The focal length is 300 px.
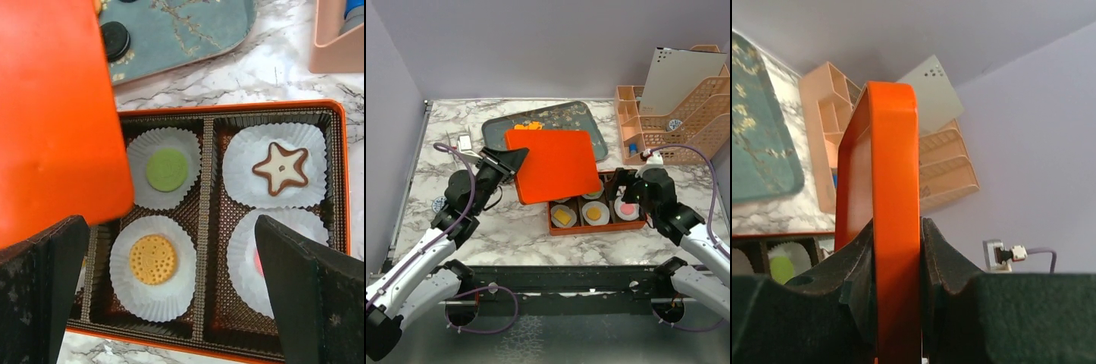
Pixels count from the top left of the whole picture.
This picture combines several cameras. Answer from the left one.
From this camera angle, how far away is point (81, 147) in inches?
7.35

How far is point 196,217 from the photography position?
284 millimetres

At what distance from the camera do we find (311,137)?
260 mm

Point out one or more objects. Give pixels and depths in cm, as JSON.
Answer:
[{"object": "white paper cup", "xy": [143, 193], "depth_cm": 30.6}, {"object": "black round cookie", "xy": [114, 38], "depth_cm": 34.8}]

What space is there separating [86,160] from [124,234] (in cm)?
12.9

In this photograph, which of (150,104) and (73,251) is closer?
(73,251)

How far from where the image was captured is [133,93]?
34.8cm

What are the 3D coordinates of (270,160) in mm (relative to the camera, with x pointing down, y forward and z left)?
(-19, 272, -81)

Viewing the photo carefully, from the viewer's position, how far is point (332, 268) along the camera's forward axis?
78 mm

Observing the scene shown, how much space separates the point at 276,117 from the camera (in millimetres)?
252

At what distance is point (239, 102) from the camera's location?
0.31m

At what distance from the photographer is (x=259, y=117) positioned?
25.3 centimetres

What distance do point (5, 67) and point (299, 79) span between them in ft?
0.84

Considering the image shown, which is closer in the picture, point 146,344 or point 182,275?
point 146,344

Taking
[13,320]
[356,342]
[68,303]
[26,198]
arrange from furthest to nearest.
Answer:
[26,198] > [68,303] > [13,320] > [356,342]

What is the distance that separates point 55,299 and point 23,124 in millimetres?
107

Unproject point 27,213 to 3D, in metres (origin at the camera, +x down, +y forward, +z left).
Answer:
(0.019, 0.174, 0.091)

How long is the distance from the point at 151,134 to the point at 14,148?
154mm
